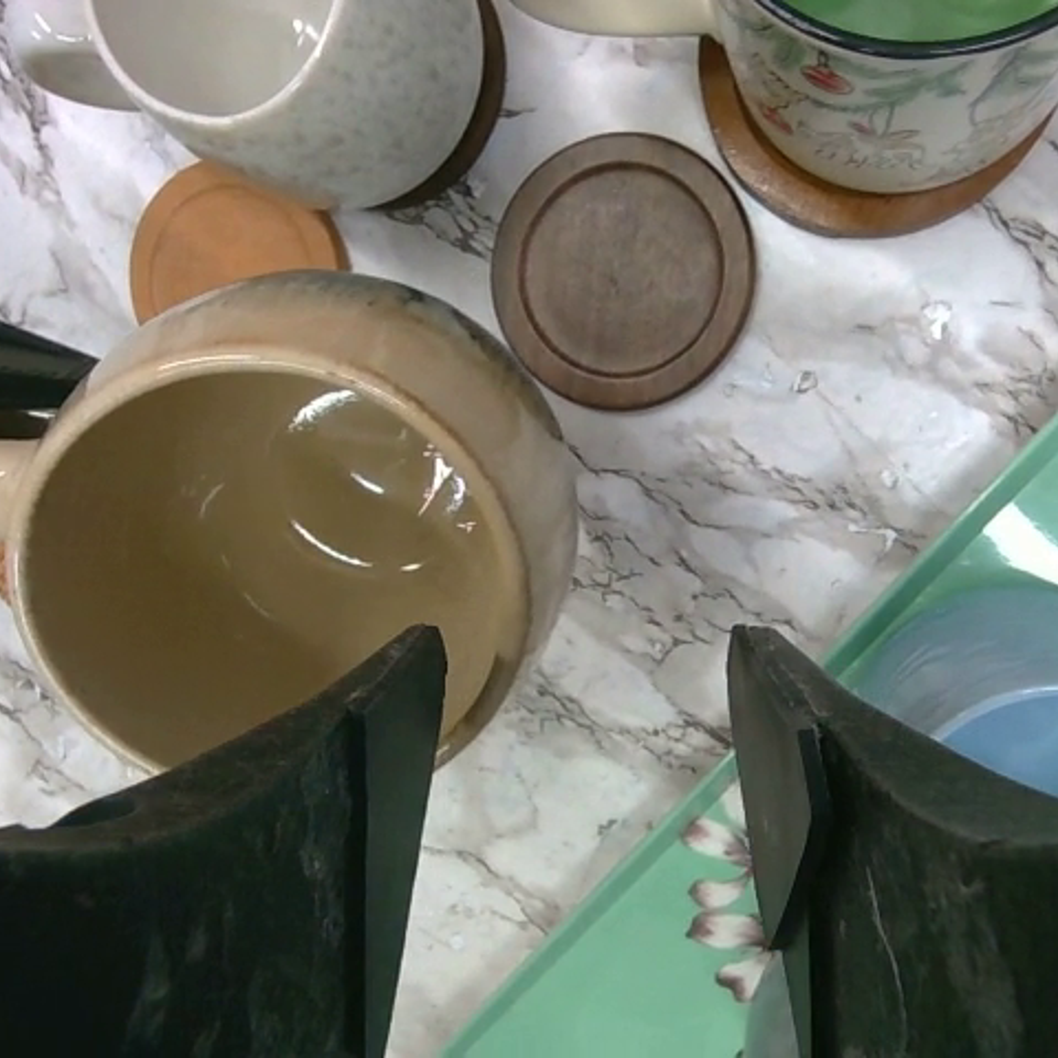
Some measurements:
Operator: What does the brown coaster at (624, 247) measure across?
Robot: 3.5 inches
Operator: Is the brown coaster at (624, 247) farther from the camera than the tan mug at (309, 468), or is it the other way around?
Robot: the brown coaster
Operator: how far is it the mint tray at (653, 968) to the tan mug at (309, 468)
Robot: 9.4 inches
